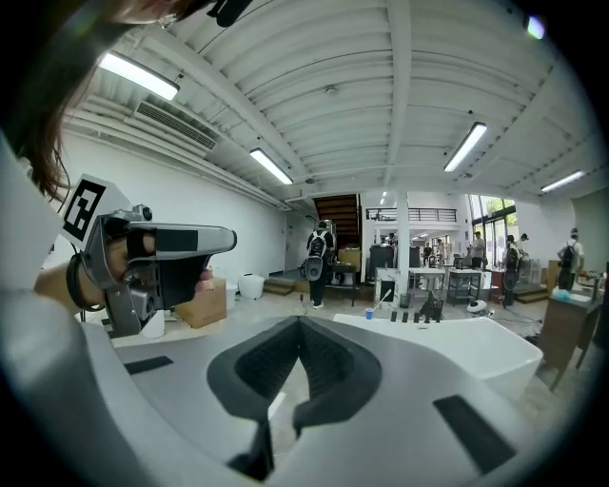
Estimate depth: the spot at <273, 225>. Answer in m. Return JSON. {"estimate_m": 4.51}
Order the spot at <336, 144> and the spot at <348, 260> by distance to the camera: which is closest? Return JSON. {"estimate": "spot at <336, 144>"}
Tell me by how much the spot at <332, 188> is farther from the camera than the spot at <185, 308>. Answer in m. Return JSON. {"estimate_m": 1.78}
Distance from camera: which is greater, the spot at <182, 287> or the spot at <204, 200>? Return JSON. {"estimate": "spot at <204, 200>"}
